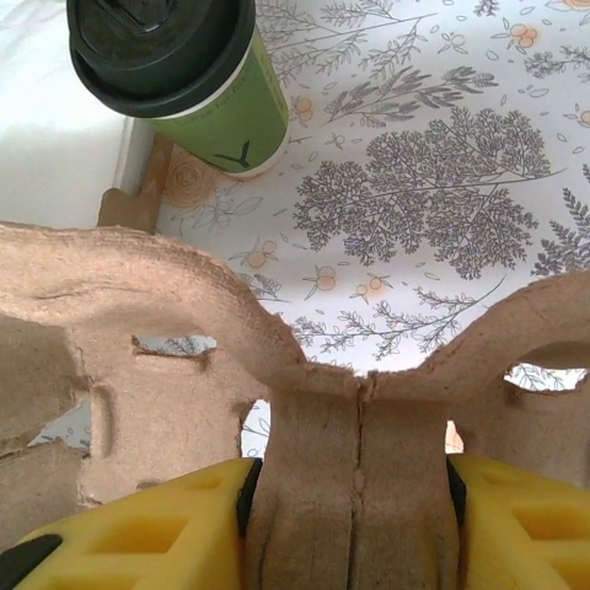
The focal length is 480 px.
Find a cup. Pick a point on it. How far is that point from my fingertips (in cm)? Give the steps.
Where the fingertips would meet: at (351, 477), depth ≈ 9.3 cm
Cup: at (184, 66), depth ≈ 19.9 cm
Ahead = object depth - fingertip depth = 19.9 - 9.3 = 10.6 cm
Right of the fingertips ≈ -6.8 cm
Down from the fingertips ≈ -13.1 cm
Distance = √(ahead² + right² + down²) = √(10.6² + (-6.8)² + (-13.1)²) = 18.2 cm
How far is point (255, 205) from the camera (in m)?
0.311
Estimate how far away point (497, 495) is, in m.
0.072
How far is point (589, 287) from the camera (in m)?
0.069
